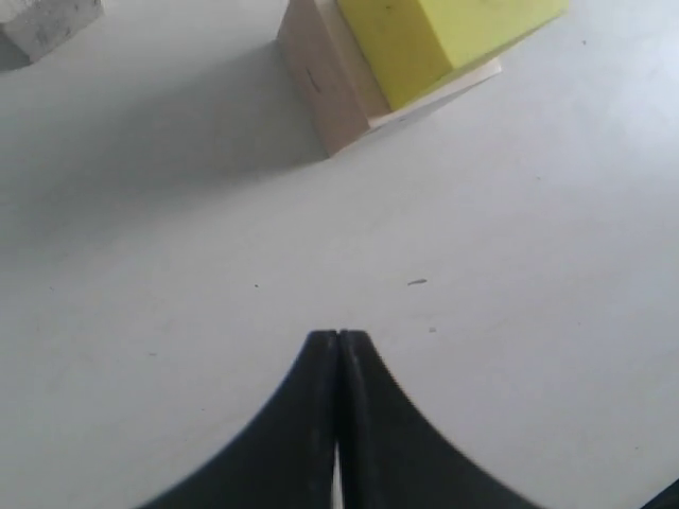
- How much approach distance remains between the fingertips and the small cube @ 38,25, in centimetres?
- 17.8cm.
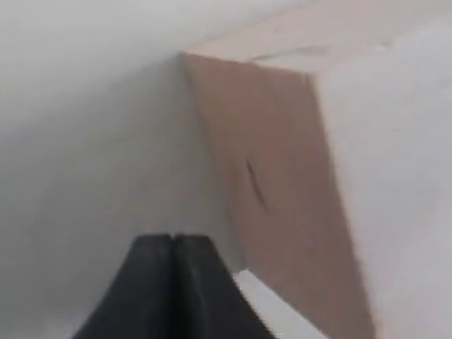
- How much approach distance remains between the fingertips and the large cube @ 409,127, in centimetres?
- 3.1cm.
